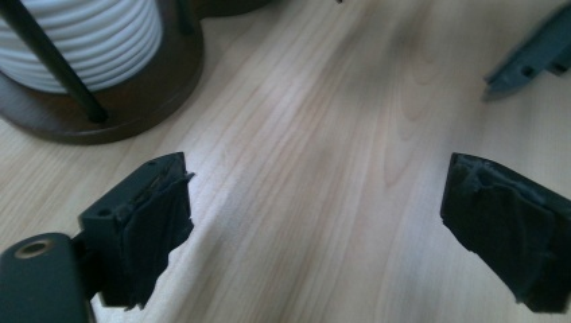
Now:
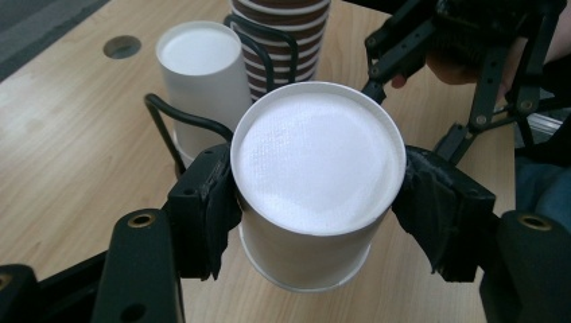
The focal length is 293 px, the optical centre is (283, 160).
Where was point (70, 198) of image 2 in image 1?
out of view
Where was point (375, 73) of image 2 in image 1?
moved
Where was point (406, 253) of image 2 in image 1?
[427, 252]
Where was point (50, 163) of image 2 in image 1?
out of view
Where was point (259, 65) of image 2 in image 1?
out of view
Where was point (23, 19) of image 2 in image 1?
out of view
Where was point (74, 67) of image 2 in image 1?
out of view
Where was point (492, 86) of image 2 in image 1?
moved
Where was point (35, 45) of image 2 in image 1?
out of view
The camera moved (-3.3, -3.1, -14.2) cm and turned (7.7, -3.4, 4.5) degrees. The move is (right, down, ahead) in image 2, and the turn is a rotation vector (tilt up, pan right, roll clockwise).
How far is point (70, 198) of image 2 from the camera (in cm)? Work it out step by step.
In image 1: out of view, so can't triangulate
Depth ≈ 28.0 cm
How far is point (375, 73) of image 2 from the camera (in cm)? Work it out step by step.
In image 1: it moved, so can't triangulate
Depth ≈ 19.8 cm
